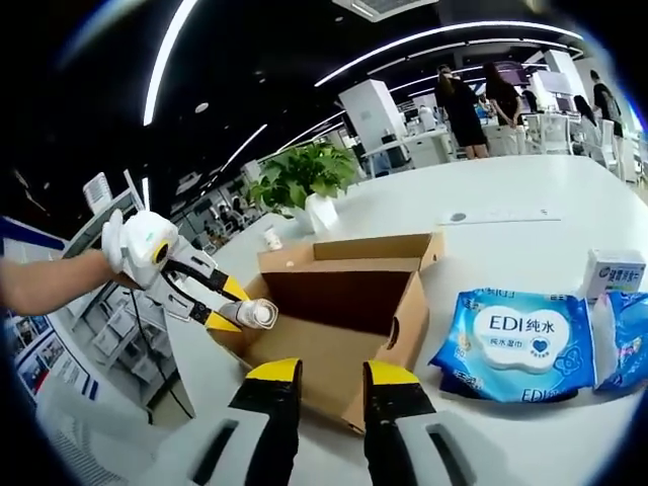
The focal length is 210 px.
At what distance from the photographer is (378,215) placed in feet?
2.067

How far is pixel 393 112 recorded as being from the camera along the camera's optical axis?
444.2 cm

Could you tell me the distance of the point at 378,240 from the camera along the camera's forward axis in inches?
15.60

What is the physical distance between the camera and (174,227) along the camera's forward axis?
18.4 cm

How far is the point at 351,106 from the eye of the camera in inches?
179.66

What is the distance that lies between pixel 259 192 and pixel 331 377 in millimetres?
599

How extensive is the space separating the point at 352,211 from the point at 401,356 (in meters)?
0.662

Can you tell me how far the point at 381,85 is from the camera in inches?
164.91

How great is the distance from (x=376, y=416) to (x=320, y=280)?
0.239 meters

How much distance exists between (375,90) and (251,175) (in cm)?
424.3

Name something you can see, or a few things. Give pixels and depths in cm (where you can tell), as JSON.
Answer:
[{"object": "blue wipes pack", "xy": [516, 339]}, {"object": "paper cup", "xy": [273, 238], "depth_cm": 76.5}, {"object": "bottle", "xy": [253, 314], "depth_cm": 20.4}, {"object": "small white carton", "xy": [613, 273]}, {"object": "potted plant", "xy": [309, 177], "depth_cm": 62.3}]

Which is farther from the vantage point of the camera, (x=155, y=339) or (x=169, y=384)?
(x=155, y=339)

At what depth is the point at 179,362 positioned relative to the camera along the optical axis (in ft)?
1.364

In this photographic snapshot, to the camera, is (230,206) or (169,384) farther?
(230,206)

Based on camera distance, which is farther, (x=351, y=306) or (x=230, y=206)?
(x=230, y=206)

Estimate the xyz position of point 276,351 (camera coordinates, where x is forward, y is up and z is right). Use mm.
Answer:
(321, -150, -91)

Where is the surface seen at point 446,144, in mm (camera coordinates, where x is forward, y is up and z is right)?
(2580, 1774, 1735)

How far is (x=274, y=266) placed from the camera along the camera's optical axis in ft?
1.370
